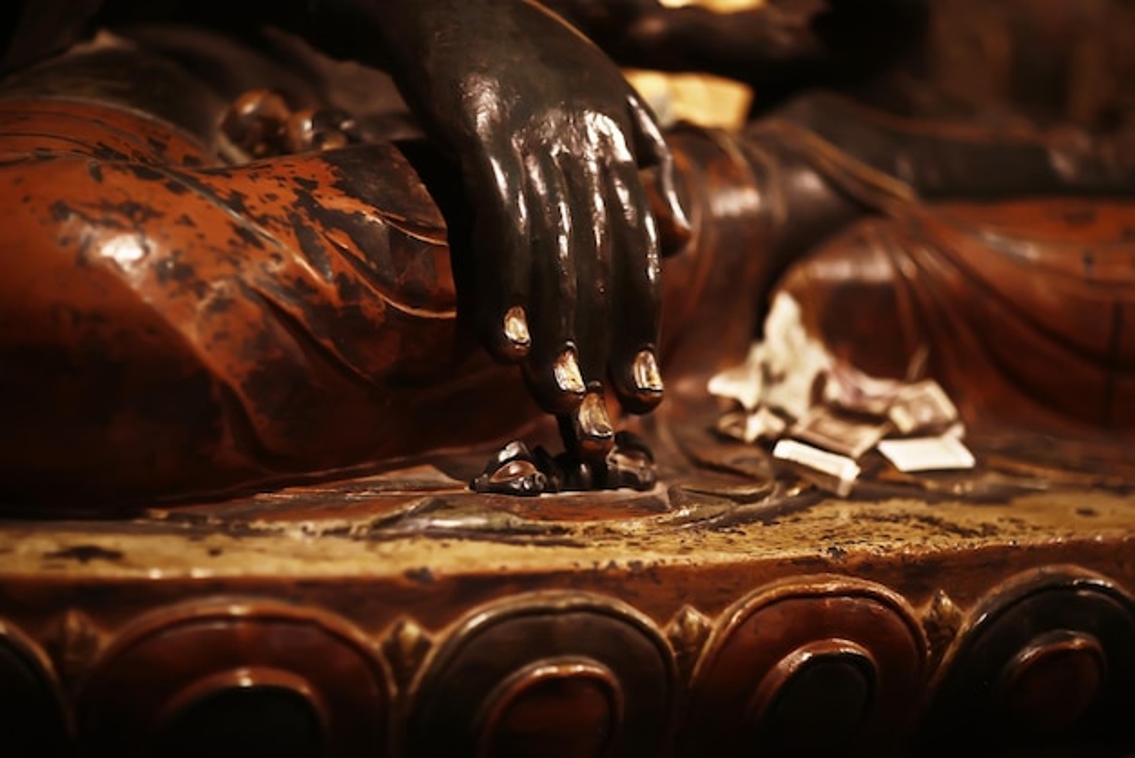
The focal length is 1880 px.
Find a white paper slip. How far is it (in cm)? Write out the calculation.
Position in the image: (927, 454)
Opposite edges: (880, 452), (972, 456)
Size in pixels = sqrt((972 - 880)^2 + (456 - 452)^2) = 92 px
Real size: about 5.0 cm
Distance = focal length * real size / size in pixels = 1880 * 5.0 / 92 = 102.2 cm
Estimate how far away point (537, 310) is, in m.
0.862
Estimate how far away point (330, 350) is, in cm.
86.0
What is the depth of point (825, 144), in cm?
116.9
